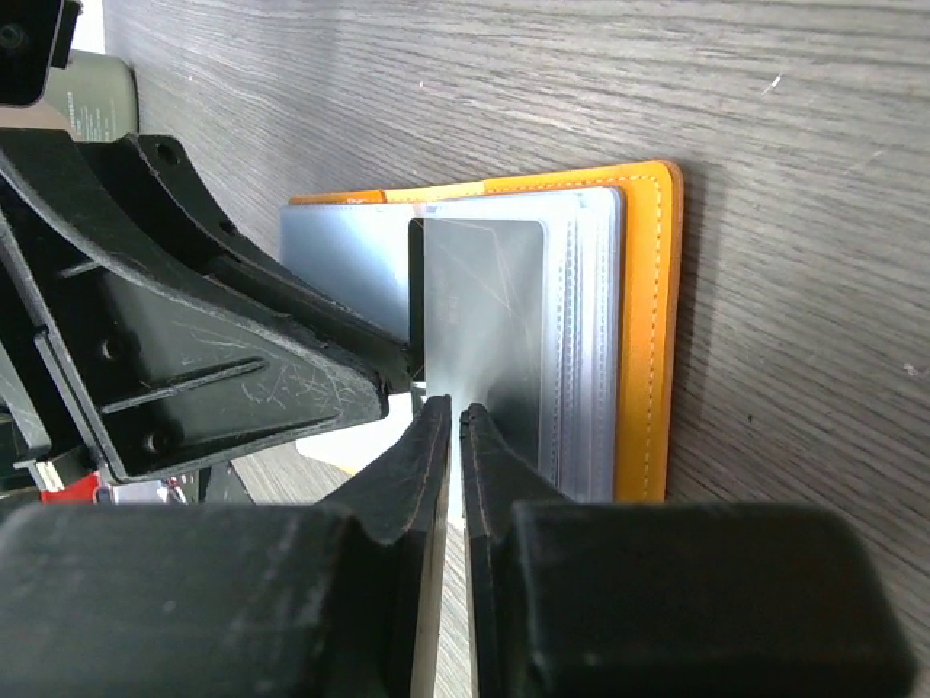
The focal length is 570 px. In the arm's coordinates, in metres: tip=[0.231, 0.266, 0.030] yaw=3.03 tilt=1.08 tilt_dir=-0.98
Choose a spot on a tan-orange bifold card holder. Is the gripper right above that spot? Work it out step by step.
Tan-orange bifold card holder: pixel (650, 185)
Where the gripper would land: (505, 407)
Offset right in the picture ≈ 0.050 m
Offset up in the picture ≈ 0.054 m
Picture right, in the arm's axes = (cos(yaw), sin(yaw)) = (cos(3.03), sin(3.03)) = (-0.994, 0.111)
Picture up, in the arm's axes = (-sin(yaw), cos(yaw)) = (-0.111, -0.994)
Move = offset right · picture right + offset up · picture up = 0.050 · (-0.994, 0.111) + 0.054 · (-0.111, -0.994) = (-0.056, -0.048) m
Target = tip + move = (0.231, 0.266) + (-0.056, -0.048) = (0.175, 0.218) m
Distance to move = √((-0.056)² + (-0.048)²) = 0.074 m
Lined up (within 0.02 m)? 0.074 ≥ 0.02, so no
